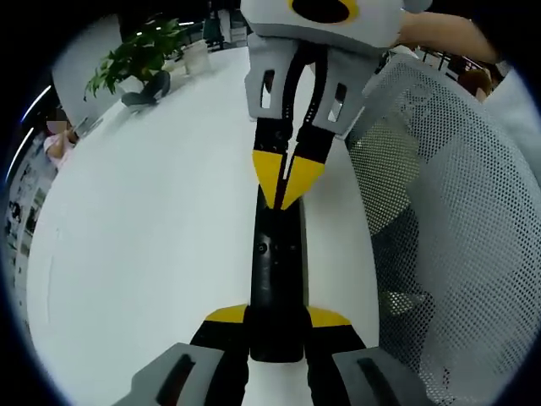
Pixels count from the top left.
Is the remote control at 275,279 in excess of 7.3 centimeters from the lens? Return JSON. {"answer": true}
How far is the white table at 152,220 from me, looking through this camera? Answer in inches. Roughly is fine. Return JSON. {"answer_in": 7}
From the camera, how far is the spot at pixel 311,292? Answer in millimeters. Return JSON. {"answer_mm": 137}
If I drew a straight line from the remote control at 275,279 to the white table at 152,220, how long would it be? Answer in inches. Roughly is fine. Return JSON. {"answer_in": 6}
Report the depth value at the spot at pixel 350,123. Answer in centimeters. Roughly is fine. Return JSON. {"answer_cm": 10}
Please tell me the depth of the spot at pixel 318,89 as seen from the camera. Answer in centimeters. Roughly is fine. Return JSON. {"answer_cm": 10}
